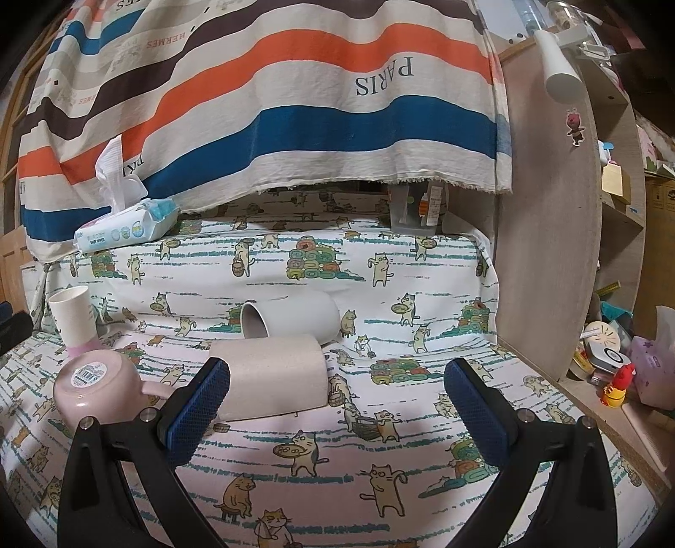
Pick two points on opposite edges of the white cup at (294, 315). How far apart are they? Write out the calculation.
Actual size ≈ 12.9 cm
Edges: (241, 311), (339, 319)
Size in the image = √((339 - 241)² + (319 - 311)²) = 98 px
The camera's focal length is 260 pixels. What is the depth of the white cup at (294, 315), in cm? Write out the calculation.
Distance = focal length · actual size / size in the image = 260 · 12.9 / 98 = 34.2 cm
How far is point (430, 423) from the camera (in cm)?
21.4
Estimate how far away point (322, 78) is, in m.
0.278
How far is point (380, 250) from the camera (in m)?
0.369
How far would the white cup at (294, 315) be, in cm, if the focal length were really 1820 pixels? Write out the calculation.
Distance = focal length · actual size / size in the image = 1820 · 12.9 / 98 = 239.6 cm
